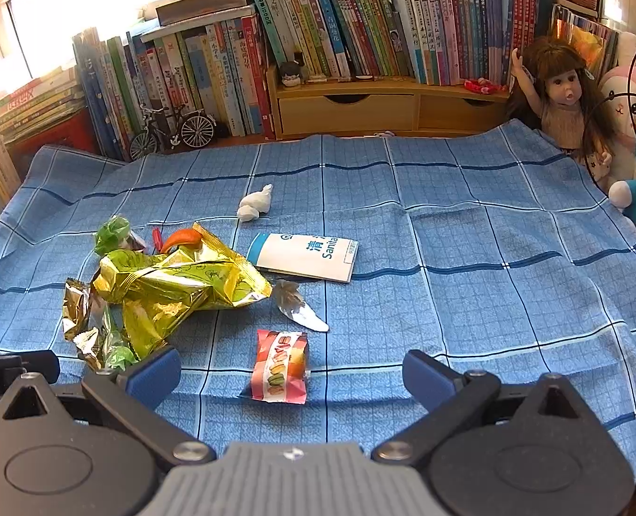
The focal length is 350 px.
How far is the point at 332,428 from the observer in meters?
0.25

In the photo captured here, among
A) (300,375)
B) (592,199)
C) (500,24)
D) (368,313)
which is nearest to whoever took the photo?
(300,375)

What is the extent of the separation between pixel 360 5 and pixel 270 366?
56.7 cm

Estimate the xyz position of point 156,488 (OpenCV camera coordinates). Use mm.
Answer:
(-25, 37, 43)

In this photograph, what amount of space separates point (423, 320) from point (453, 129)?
1.363ft

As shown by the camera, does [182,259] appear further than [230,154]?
No

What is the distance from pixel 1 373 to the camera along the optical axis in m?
0.10

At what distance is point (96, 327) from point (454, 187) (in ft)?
1.56

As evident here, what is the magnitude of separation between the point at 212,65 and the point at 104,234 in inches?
14.82

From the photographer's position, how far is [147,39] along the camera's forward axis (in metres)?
0.46

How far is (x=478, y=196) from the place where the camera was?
443 mm

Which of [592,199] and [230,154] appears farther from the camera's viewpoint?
[230,154]

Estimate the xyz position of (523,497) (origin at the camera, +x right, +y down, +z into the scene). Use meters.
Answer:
(0.033, 0.037, 0.038)

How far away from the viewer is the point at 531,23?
42.9cm

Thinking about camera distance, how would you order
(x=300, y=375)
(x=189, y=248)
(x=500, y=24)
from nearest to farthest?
(x=300, y=375) → (x=189, y=248) → (x=500, y=24)

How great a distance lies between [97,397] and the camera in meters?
0.07

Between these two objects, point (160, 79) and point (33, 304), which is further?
point (160, 79)

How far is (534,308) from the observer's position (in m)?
0.32

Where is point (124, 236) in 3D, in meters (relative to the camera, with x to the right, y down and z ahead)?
(-0.204, -0.024, 0.330)

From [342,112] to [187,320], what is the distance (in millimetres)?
421

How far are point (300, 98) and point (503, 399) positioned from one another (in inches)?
22.11

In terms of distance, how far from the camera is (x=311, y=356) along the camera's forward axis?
0.30 metres

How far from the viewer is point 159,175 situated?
1.754 feet
